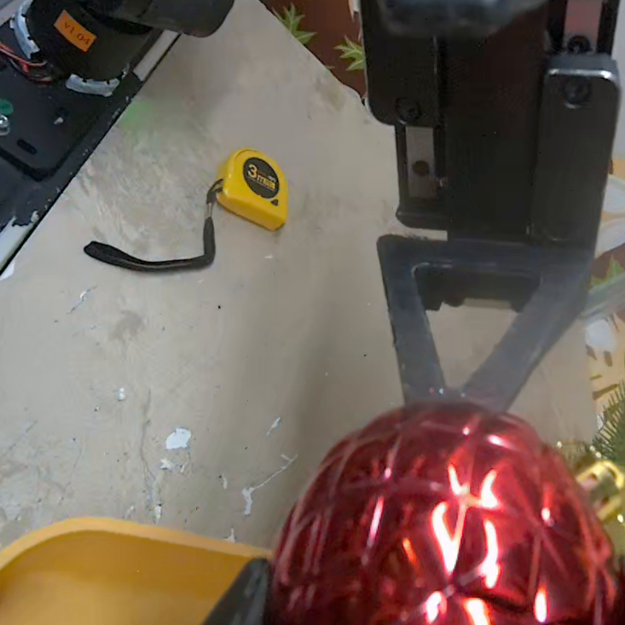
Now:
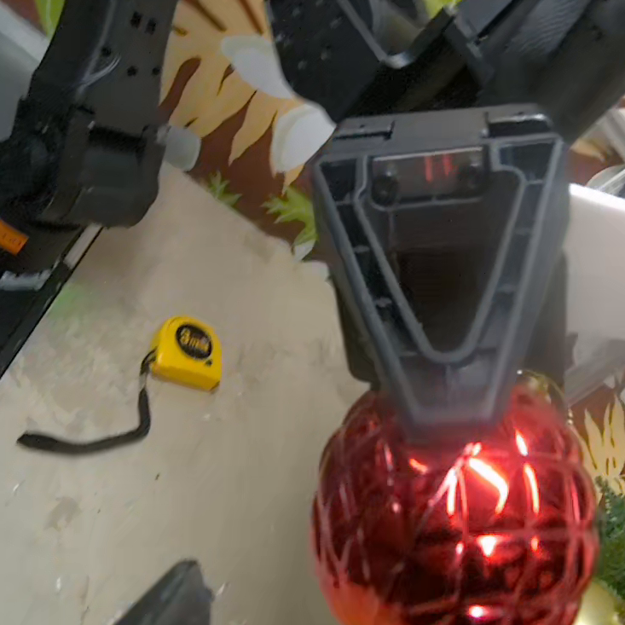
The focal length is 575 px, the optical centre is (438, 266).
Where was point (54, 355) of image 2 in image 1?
[122, 169]
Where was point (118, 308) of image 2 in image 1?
[186, 131]
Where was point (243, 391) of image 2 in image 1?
[307, 238]
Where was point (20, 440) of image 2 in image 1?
[88, 248]
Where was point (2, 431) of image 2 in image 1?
[70, 236]
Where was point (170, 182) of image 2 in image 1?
[245, 4]
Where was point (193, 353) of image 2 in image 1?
[259, 190]
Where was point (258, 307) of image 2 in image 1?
[326, 154]
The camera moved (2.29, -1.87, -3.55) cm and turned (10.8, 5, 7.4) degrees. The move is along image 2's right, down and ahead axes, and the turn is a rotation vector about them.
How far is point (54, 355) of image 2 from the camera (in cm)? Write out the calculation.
Match in image 1: (122, 169)
Lens distortion: small, but non-square pixels can throw off triangulation
Depth by eye ≈ 42.5 cm
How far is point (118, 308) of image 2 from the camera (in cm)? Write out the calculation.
Match in image 1: (186, 131)
Lens distortion: small, but non-square pixels can throw off triangulation
Depth by eye ≈ 49.2 cm
